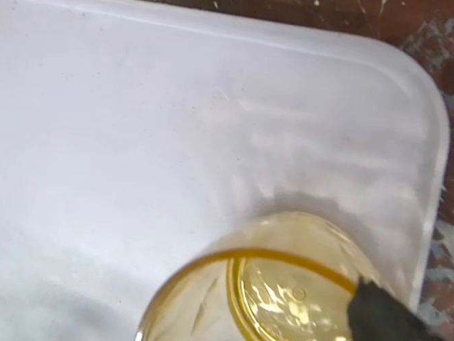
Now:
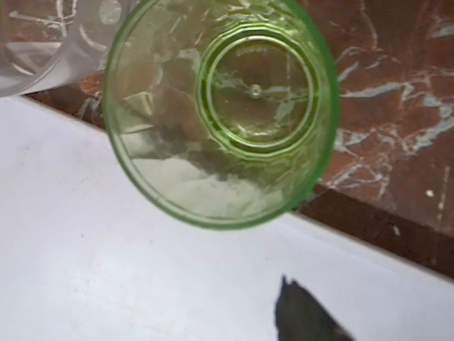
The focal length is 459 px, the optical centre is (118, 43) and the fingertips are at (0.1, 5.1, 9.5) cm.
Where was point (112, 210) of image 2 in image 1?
[12, 49]
